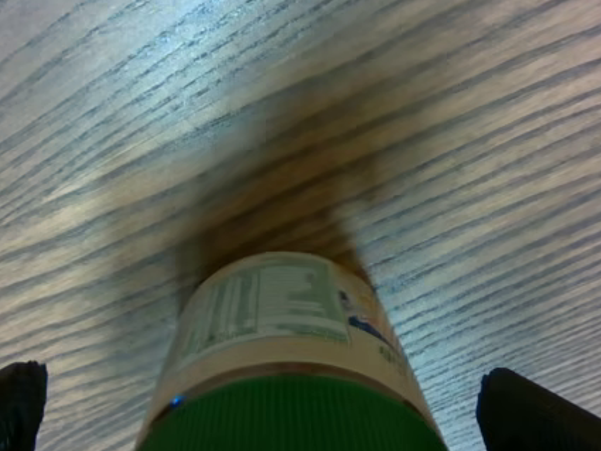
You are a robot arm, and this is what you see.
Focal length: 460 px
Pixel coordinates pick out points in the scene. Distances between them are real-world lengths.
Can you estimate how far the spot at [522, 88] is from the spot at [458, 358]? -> 86 mm.
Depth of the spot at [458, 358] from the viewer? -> 157 mm.
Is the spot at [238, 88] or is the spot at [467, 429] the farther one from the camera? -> The spot at [467, 429].
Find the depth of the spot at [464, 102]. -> 129 mm.
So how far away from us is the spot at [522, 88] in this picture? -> 129 mm.
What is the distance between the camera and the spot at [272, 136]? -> 129 mm.
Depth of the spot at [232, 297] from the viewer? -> 112 mm.
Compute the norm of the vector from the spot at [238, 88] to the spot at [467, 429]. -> 139 mm.
